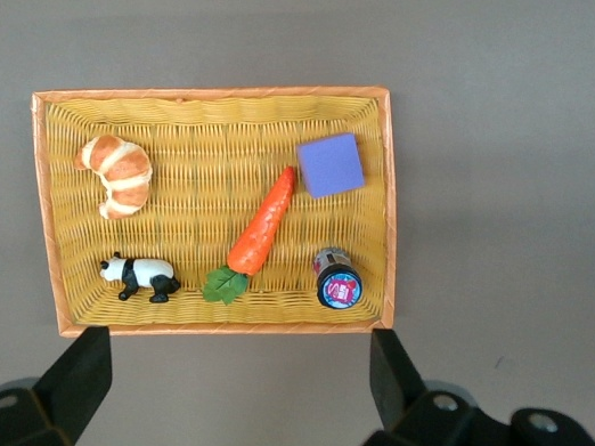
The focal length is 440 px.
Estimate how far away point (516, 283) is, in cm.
57.8
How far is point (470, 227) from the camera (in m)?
0.567
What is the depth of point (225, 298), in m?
0.523
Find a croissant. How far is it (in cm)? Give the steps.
Location: (121, 164)
Edges: (98, 137), (137, 209)
Size in pixels = sqrt((137 - 98)**2 + (209 - 137)**2) = 82 px
Actual size ~ 9.5 cm
Distance = focal length * actual size / size in pixels = 440 * 9.5 / 82 = 51.0 cm
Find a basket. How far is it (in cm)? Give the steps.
Location: (220, 145)
Edges: (43, 214), (395, 208)
Size in pixels = sqrt((395 - 43)**2 + (214 - 208)**2) = 352 px
Actual size ~ 39.7 cm
Distance = focal length * actual size / size in pixels = 440 * 39.7 / 352 = 49.6 cm
